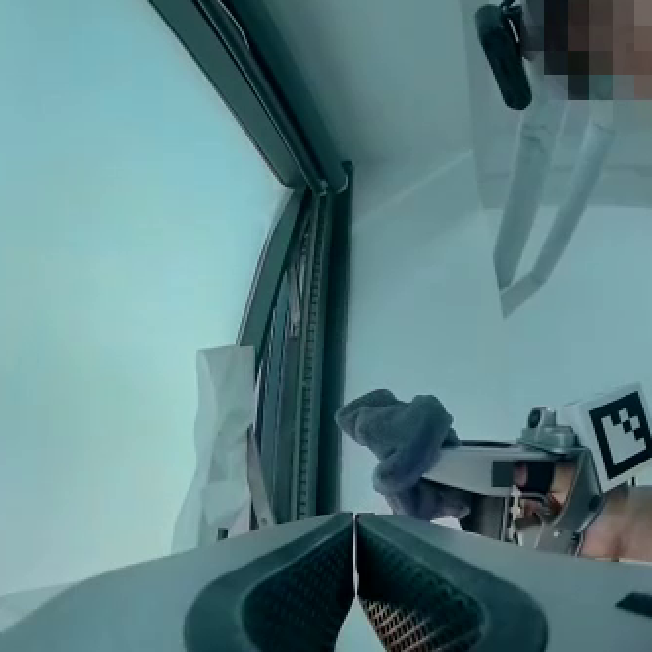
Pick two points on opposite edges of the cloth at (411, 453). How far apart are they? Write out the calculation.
Physical size ≈ 11.3 cm
Endpoints: (379, 389), (442, 515)
Apparent size = √((442 - 379)² + (515 - 389)²) = 141 px
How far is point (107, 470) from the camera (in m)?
0.277
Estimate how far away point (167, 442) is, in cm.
36.2
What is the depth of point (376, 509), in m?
0.420
